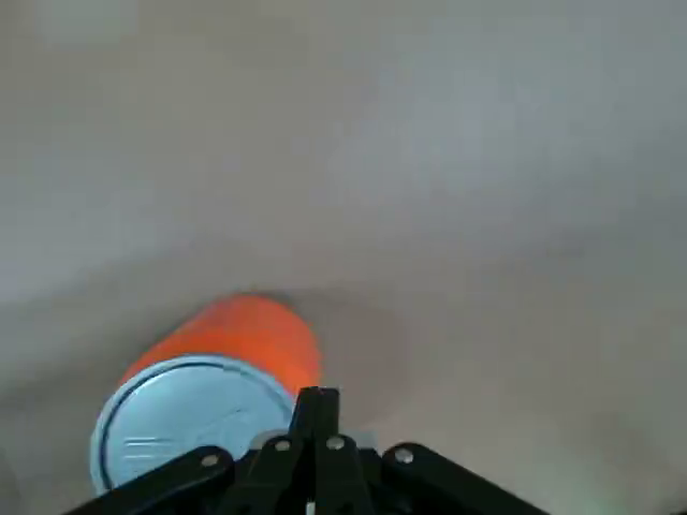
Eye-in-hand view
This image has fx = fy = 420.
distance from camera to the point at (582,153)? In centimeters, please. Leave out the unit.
52.5
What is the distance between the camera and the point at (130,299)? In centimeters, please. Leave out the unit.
50.5
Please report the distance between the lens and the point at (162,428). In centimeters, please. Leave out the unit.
30.7
